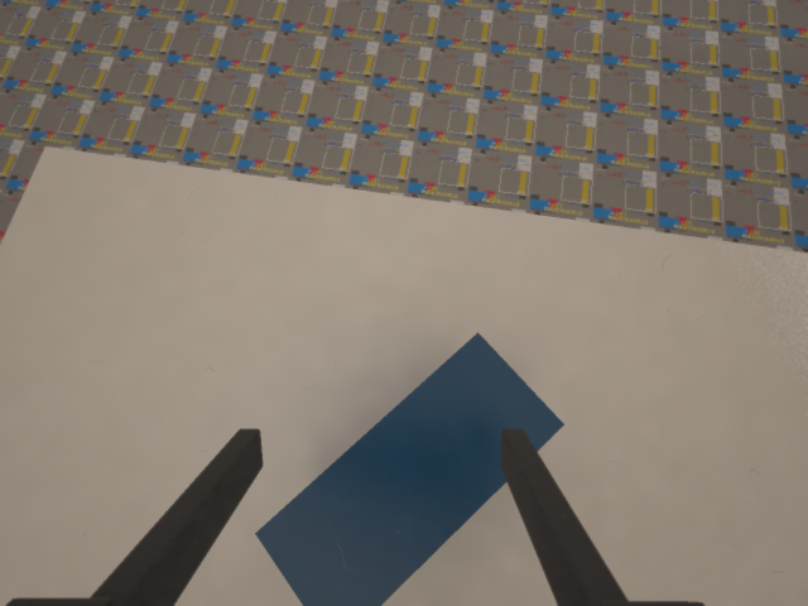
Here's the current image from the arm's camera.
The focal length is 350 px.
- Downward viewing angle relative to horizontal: 77 deg
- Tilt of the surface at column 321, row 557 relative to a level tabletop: 0 deg
